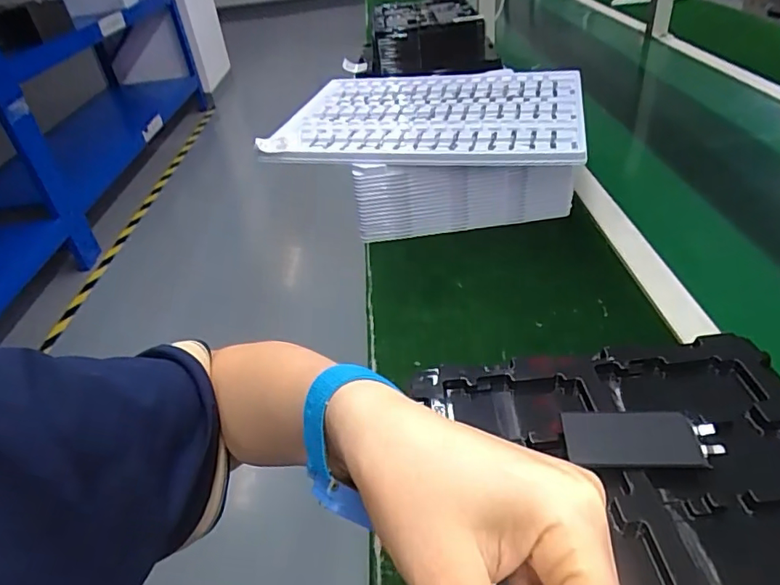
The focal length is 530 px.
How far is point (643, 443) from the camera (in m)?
0.352
